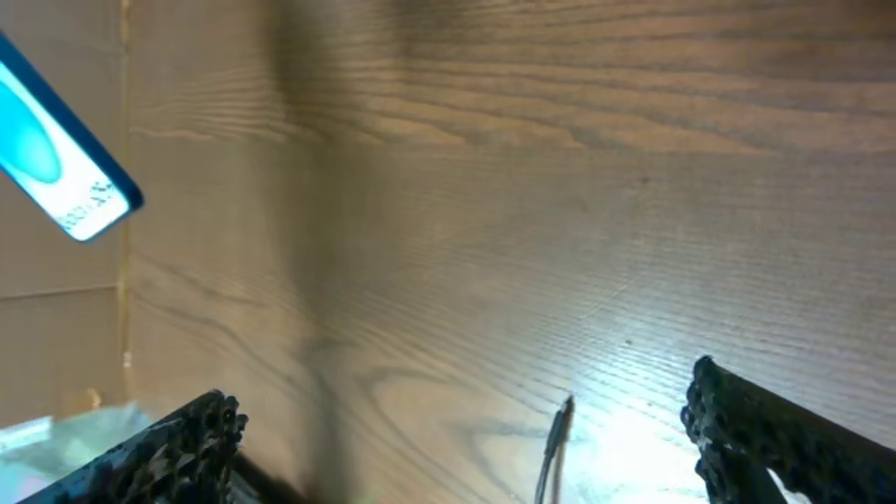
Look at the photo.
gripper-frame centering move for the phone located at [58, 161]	left 17.0 centimeters, up 2.4 centimeters
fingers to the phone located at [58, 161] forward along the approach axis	12.2 centimeters
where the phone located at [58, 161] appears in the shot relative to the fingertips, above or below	above
